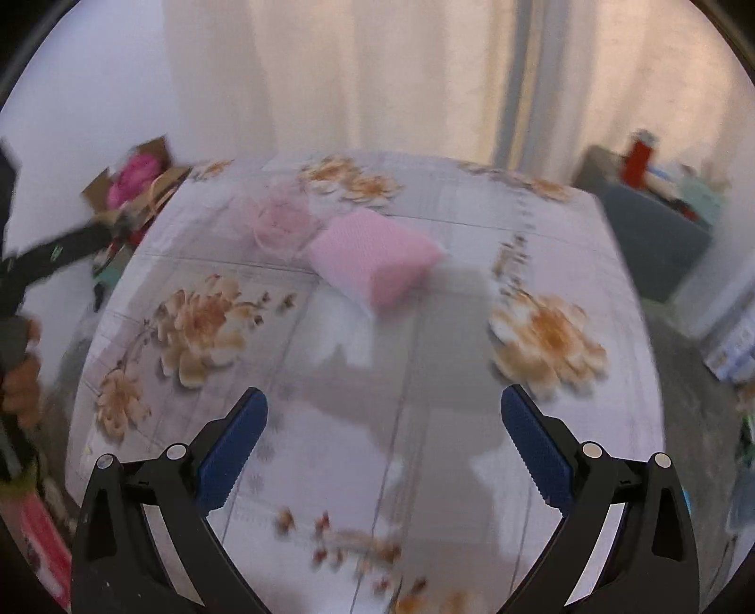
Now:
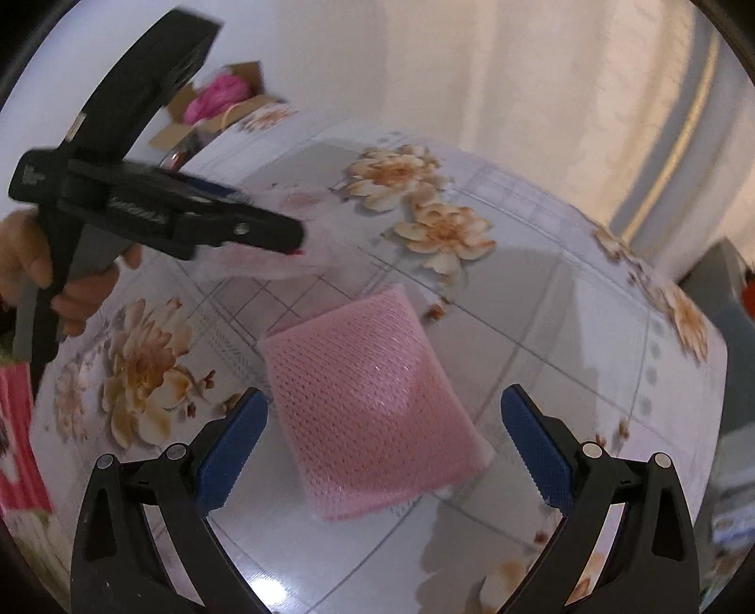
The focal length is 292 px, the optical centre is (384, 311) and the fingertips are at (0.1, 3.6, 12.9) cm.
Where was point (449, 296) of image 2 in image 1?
[388, 213]
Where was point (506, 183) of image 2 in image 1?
[397, 158]
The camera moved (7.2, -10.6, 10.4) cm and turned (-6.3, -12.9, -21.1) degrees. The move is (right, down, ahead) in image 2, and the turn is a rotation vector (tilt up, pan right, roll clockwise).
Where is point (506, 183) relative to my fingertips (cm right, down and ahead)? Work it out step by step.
Match in image 1: (397, 158)
Lens distortion: too large to triangulate
Depth by eye ≈ 21.8 cm
Right of the camera ≈ 10.5 cm
Down from the camera ≈ -11.0 cm
Offset = (right, down, depth) - fingertips = (10.5, -11.0, 21.8) - (0.1, 3.6, 12.9) = (10.4, -14.6, 8.9) cm
Would the fingertips close on that exact spot? no
